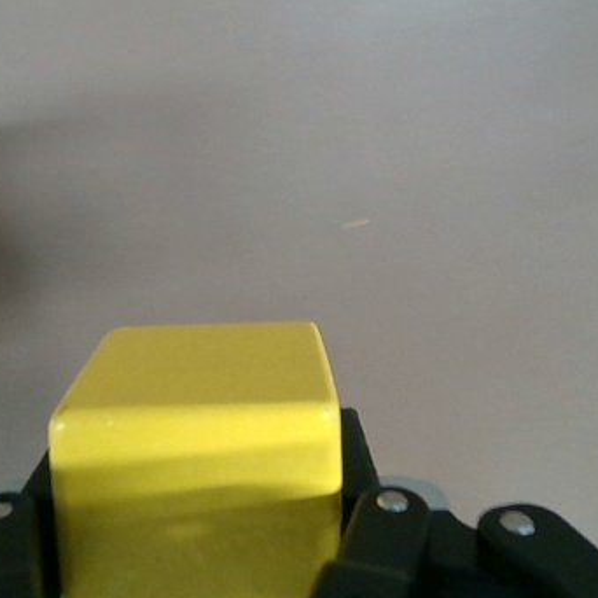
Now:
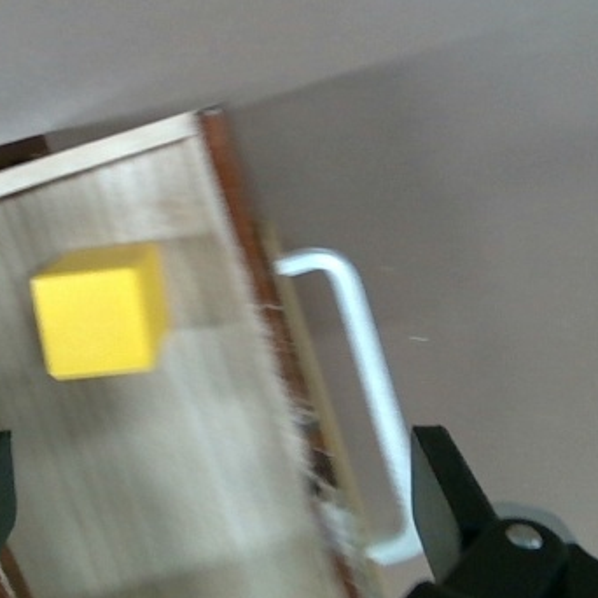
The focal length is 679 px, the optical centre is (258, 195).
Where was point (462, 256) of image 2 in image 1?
[33, 301]
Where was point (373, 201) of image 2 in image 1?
out of view
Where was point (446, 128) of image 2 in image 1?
[24, 193]
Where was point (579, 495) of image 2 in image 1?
hidden
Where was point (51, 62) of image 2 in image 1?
out of view
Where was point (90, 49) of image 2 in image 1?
out of view
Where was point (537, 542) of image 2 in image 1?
on the gripper
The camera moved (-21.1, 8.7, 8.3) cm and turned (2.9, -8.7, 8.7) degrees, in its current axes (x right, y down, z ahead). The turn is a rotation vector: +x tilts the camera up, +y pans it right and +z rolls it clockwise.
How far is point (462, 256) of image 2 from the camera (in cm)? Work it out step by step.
Same point in image 1: (33, 301)
Lens distortion: small
With the camera's turn undone = (33, 301) rotated by (-2.9, 8.7, -8.7) degrees = (161, 356)
Shift in x = 161 - 462 = -301 px
Pixels from centre = 161 - 258 = -97 px
Depth = (focal length × move right - pixels from centre × move ahead) / shift = (679 × (-21.1) - (-97) × 8.3) / (-301) = (-14326.9 - (-805.1)) / (-301) = -13521.8 / (-301) = 44.9 cm
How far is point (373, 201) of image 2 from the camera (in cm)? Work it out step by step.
Same point in image 1: out of view, so can't triangulate
Depth by eye ≈ 44.5 cm
